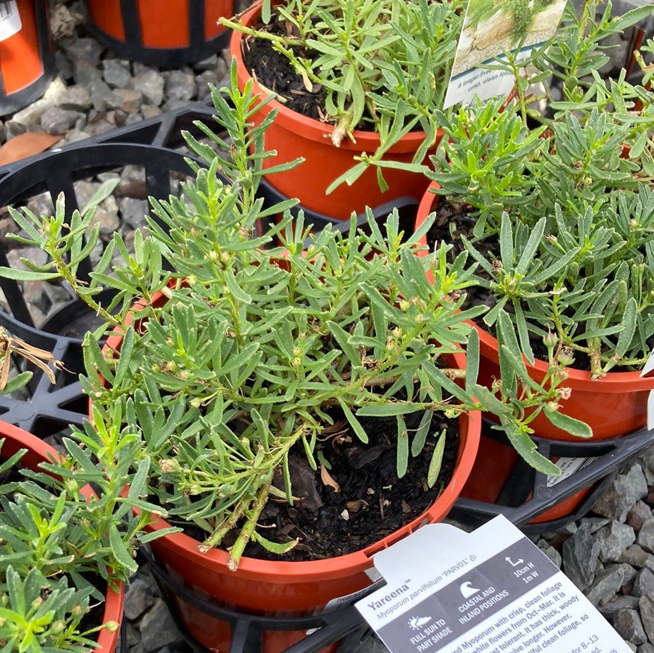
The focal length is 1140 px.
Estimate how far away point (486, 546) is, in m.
0.385
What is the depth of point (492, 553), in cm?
38.4
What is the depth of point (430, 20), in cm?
46.6
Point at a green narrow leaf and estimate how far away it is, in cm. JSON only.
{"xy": [402, 447], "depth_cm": 39.1}
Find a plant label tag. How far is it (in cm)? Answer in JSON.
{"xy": [569, 468], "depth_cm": 47.3}
